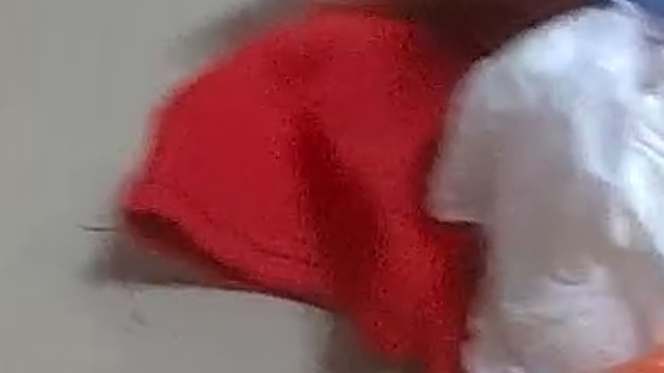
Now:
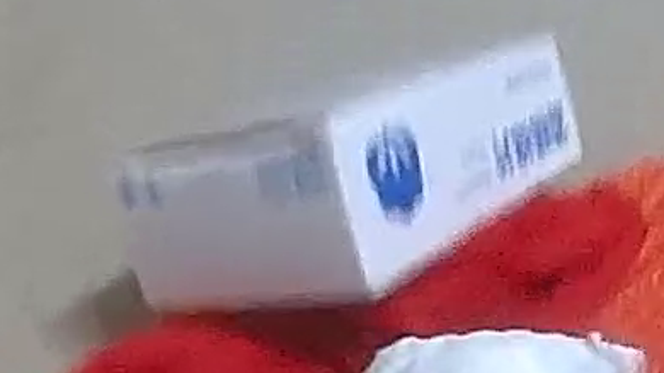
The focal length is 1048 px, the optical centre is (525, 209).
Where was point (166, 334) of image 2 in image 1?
[321, 24]
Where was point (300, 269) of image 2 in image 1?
out of view
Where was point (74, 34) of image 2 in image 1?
out of view
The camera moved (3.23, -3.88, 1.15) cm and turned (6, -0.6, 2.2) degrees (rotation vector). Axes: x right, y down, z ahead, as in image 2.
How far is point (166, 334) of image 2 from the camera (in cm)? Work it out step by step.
Match in image 1: (321, 24)
Lens distortion: too large to triangulate
Depth ≈ 19.4 cm
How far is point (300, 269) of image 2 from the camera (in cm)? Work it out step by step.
Match in image 1: out of view, so can't triangulate
Depth ≈ 18.1 cm
